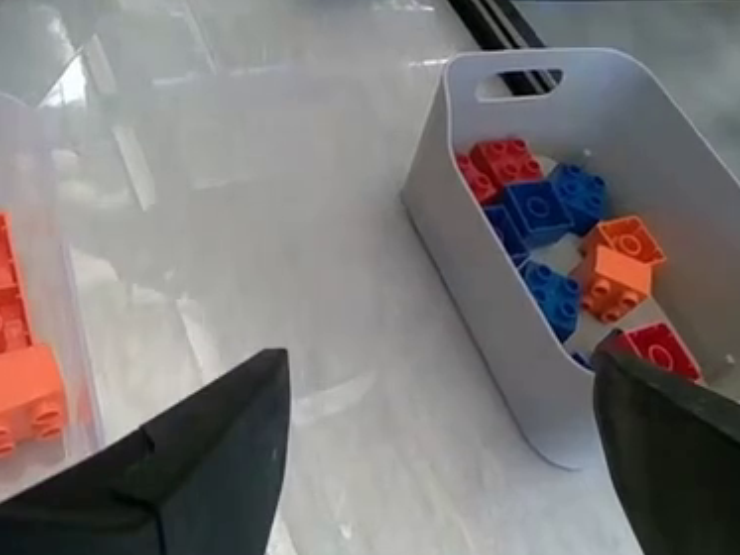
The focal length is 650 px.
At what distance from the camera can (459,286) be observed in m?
0.317

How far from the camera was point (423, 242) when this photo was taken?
0.340 meters

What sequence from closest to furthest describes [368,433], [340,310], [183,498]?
[183,498] < [368,433] < [340,310]

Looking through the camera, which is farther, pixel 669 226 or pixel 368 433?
pixel 669 226

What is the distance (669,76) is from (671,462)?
7.916 ft

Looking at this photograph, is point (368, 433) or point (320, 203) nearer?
point (368, 433)

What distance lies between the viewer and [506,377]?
29.7 centimetres

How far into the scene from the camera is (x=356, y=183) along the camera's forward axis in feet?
1.159

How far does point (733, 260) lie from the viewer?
0.324 metres

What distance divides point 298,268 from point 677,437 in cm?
24.4

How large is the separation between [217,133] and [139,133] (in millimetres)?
39

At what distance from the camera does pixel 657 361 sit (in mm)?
285

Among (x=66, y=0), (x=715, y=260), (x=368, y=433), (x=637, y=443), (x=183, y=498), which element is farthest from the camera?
(x=66, y=0)

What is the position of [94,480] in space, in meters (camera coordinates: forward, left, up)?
(0.064, 0.027, -0.020)

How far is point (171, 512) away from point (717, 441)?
2.35 inches

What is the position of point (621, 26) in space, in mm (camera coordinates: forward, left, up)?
(2257, -891, 887)

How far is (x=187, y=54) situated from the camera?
371 millimetres

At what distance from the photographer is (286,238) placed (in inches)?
12.59

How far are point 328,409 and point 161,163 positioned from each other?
149 mm

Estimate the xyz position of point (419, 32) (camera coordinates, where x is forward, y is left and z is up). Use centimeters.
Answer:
(44.8, -3.5, 17.1)

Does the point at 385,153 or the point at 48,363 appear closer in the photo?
the point at 48,363

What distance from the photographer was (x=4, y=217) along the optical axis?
24.3cm

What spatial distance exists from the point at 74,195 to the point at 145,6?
0.149 metres
